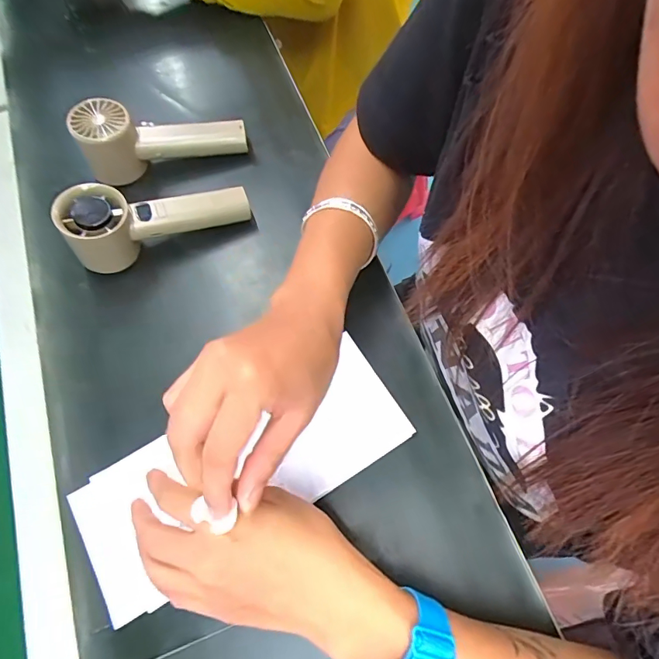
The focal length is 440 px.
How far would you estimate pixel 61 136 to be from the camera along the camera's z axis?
435 millimetres

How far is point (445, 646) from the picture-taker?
8.77 inches

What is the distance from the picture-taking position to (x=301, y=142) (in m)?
0.466

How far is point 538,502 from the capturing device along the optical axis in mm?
244

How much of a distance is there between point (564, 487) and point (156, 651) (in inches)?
11.20

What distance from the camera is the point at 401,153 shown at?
1.103 ft

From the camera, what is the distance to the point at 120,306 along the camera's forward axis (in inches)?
15.79

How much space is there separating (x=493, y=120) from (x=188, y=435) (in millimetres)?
216

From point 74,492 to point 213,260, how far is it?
0.739 feet

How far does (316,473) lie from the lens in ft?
1.098

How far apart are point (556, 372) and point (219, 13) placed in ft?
1.794

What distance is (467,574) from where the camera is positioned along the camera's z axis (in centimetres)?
31.5

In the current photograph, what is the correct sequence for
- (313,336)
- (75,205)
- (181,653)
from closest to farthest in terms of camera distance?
(313,336), (181,653), (75,205)

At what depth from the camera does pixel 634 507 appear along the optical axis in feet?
0.643

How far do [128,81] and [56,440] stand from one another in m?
0.467

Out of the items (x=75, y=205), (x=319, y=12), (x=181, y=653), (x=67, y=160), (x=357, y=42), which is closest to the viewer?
(x=181, y=653)

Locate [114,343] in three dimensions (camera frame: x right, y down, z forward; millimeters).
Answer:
(-188, 12, 388)

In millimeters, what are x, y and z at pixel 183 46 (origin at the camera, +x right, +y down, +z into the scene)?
(-178, -345, 540)

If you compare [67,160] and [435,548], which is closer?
[435,548]

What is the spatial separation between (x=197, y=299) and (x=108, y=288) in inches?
3.22

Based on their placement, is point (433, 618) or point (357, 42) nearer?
point (433, 618)

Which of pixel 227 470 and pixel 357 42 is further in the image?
pixel 357 42

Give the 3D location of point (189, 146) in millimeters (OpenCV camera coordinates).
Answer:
(-138, -181, 439)
